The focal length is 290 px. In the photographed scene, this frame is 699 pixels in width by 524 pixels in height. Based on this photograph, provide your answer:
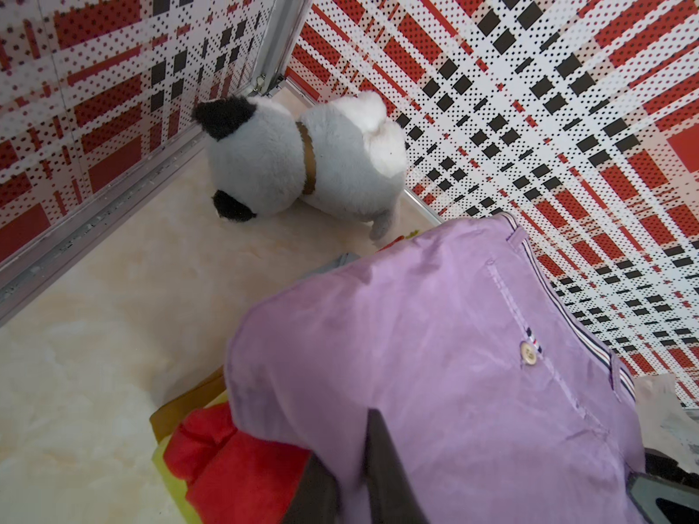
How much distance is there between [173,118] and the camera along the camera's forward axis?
363 millimetres

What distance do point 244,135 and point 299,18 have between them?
10.05 inches

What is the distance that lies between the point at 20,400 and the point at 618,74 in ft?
2.190

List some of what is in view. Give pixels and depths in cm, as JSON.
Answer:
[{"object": "grey-white plush toy", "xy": [303, 163], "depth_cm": 32.6}]

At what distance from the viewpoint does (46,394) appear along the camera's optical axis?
0.717 ft

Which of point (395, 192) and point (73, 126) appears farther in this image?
point (395, 192)

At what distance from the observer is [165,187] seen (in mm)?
318

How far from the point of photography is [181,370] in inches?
10.53

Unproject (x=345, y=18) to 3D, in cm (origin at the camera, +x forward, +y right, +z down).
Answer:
(42.1, -0.6, -32.9)

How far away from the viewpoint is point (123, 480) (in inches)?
8.82

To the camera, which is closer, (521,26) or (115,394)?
(115,394)

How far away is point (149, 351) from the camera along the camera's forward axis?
10.22 inches

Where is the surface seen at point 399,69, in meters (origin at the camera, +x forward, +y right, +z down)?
(0.449, 0.076, -0.277)

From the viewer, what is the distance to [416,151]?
0.539 m

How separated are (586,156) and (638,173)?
76 millimetres

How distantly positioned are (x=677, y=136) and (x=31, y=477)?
2.418 feet

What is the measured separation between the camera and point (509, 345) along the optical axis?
20.8cm

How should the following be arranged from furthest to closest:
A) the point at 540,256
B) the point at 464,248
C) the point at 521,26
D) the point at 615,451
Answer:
1. the point at 540,256
2. the point at 521,26
3. the point at 615,451
4. the point at 464,248
